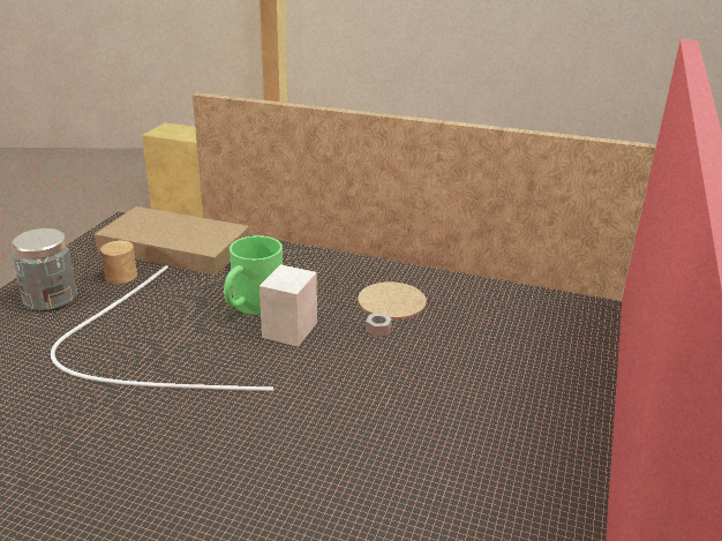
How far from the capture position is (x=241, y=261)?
3.349ft

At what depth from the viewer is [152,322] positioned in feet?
3.39

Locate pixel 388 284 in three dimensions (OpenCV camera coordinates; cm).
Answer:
(4.2, 2.1, 113.7)

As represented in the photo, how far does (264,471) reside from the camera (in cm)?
78.8

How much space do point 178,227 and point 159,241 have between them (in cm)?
5.6

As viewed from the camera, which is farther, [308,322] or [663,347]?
[308,322]

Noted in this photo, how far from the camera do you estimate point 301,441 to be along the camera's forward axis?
830 millimetres

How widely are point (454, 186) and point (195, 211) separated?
146.6cm

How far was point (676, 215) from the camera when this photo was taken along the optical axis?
64.3cm

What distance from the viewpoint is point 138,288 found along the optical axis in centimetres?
110.8

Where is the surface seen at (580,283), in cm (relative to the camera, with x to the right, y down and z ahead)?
(43.2, 2.5, 147.0)

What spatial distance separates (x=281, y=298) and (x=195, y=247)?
0.27 m

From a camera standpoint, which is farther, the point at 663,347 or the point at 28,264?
the point at 28,264

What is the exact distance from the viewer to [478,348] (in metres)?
1.00

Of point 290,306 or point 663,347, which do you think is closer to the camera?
point 663,347

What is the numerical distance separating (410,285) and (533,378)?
0.27 meters

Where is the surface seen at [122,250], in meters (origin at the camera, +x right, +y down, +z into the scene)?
(-0.366, -0.030, 1.114)

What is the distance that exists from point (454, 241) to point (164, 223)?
59.5 cm

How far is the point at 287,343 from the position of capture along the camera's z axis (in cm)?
99.4

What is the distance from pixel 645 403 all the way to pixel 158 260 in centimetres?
80.7

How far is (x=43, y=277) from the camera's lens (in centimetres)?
102.0
